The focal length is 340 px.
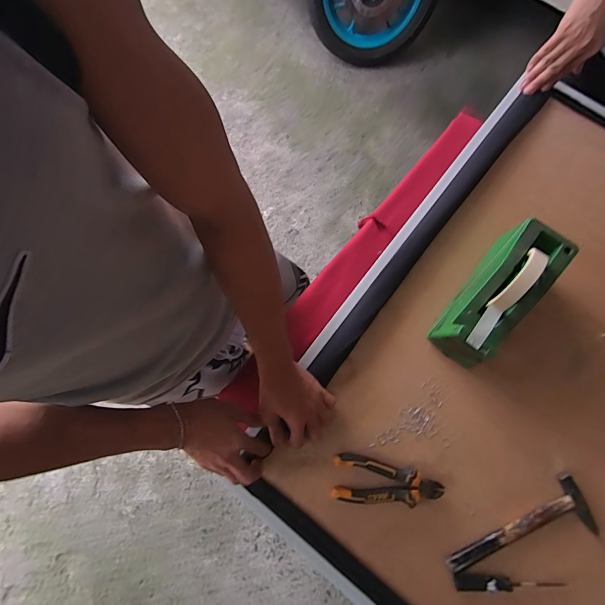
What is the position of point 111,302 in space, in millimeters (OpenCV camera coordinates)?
(-143, 0, 255)

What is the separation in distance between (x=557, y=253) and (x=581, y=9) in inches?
15.81

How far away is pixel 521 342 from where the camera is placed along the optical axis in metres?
0.527

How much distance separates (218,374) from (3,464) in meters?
0.295

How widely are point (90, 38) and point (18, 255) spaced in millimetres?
118

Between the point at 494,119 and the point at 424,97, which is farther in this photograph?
the point at 424,97

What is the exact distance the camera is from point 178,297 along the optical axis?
1.073 feet

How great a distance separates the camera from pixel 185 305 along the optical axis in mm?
341

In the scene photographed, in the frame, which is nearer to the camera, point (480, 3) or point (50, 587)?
point (50, 587)

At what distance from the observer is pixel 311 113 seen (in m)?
1.562

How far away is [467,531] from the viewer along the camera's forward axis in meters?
0.470

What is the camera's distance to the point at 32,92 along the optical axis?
5.56 inches

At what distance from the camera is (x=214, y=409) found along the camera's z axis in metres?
0.438

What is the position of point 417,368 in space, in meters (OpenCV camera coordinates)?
(0.174, 0.099, 0.518)

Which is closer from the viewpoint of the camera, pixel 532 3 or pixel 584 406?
pixel 584 406

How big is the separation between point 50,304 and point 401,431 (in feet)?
1.510

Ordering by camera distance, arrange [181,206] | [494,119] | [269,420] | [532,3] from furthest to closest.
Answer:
[532,3], [494,119], [269,420], [181,206]

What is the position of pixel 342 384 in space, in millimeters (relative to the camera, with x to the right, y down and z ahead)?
(61, 124, 515)

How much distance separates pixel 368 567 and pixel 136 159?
0.561 meters

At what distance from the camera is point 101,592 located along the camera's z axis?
1202mm

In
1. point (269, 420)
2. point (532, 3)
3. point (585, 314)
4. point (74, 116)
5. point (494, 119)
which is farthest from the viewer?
point (532, 3)

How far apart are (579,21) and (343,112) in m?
1.132

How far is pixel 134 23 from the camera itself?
0.619 ft
